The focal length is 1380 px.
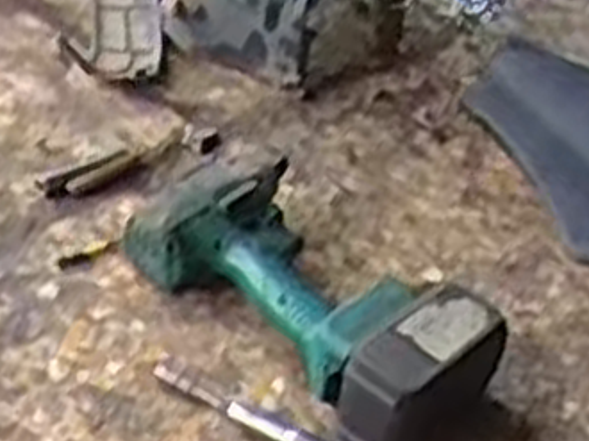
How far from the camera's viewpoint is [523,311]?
1007 mm

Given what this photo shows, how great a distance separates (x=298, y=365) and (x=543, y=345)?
18.2cm

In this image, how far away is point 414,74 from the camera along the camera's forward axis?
1.21 metres

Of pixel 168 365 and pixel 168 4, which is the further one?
pixel 168 4

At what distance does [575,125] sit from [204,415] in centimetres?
39.9

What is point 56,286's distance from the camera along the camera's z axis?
949 mm

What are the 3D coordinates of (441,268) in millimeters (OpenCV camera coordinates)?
(109, 36, 1043)

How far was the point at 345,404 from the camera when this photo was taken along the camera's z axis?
2.808 feet

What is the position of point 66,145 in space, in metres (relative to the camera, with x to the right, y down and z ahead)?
(-0.176, -0.058, 1.061)

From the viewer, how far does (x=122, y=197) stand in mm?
1030

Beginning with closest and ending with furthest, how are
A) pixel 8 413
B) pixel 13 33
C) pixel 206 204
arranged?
pixel 8 413
pixel 206 204
pixel 13 33

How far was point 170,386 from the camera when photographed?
2.958ft

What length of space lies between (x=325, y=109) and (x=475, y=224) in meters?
0.16

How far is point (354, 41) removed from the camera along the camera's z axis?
3.971 ft

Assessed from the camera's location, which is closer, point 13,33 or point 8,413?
point 8,413

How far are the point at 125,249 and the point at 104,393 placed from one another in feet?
0.39

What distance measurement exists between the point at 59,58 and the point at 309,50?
217 millimetres

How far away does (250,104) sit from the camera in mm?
1128

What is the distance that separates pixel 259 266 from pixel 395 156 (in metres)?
0.23

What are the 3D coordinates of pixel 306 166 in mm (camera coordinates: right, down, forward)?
(9, -42, 1085)

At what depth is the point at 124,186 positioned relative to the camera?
1.04 m

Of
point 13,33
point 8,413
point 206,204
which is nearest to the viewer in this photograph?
point 8,413

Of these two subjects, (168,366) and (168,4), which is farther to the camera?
(168,4)
